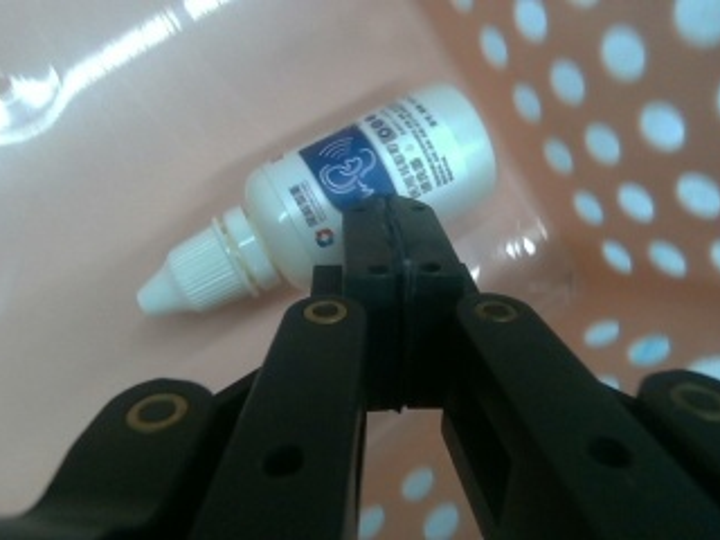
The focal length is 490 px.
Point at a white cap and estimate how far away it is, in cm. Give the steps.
Pixel: (217, 271)
Opposite edges: (141, 309), (259, 243)
Span in the image = √((259 - 141)² + (309 - 243)²) = 135 px
Actual span ≈ 3.3 cm
Depth = focal length × actual span / span in the image = 490 × 3.3 / 135 = 12.0 cm
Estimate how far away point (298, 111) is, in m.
0.13
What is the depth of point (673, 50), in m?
0.08
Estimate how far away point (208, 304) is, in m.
0.12
